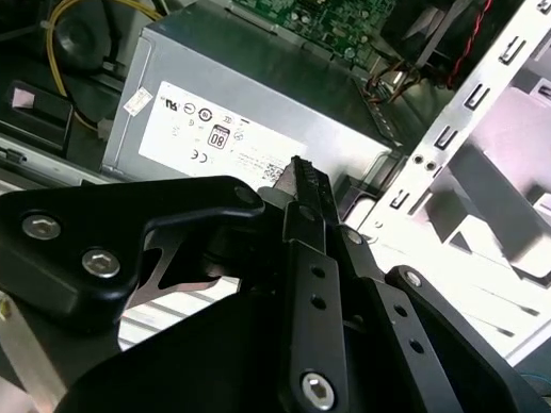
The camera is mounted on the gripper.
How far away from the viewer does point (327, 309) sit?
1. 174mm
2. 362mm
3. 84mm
3. 84mm
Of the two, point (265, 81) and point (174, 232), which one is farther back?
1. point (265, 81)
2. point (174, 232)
1. point (265, 81)
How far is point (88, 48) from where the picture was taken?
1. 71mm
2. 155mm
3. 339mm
3. 339mm
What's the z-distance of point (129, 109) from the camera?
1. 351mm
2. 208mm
2. 208mm
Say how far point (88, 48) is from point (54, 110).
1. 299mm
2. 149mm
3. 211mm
2. 149mm
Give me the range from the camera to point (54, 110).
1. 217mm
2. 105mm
1. 217mm
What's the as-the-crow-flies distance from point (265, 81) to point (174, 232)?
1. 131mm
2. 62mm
1. 131mm
